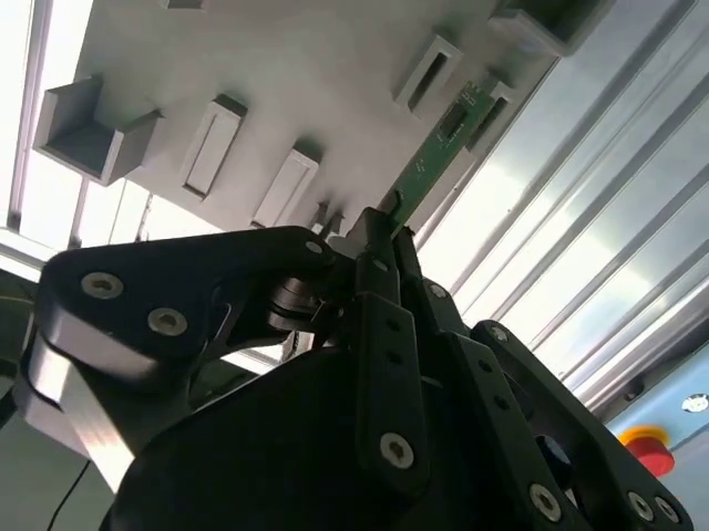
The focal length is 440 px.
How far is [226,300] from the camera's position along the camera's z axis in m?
0.10

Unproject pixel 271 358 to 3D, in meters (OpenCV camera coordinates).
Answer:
(-0.064, 0.076, 0.345)

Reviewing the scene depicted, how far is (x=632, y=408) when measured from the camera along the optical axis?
311mm

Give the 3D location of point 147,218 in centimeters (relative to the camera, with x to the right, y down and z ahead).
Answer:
(-13.3, -2.8, 28.2)

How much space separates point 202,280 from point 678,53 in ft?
0.85

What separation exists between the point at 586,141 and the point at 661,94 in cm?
4.1

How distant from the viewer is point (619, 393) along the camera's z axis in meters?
0.34

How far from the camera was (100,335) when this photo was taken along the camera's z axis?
0.07 metres

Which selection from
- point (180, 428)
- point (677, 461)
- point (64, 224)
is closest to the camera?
point (180, 428)

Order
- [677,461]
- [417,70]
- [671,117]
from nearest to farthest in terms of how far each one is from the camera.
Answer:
[417,70] < [671,117] < [677,461]

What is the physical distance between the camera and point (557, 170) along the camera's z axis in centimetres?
25.3

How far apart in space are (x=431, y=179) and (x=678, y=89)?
171 mm

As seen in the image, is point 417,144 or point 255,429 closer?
point 255,429

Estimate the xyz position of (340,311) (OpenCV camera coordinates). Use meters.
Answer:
(-0.003, 0.013, 0.118)

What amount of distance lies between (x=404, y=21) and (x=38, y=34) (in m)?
0.19

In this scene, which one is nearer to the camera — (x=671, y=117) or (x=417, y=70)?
(x=417, y=70)

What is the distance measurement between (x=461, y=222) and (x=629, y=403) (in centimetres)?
18.9

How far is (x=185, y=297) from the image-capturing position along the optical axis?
3.21 inches

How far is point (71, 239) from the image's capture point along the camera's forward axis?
294mm

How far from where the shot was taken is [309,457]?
0.07 meters

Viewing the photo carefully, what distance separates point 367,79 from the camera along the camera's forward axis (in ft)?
0.74

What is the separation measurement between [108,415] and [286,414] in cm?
2.7

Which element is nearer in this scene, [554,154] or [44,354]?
[44,354]
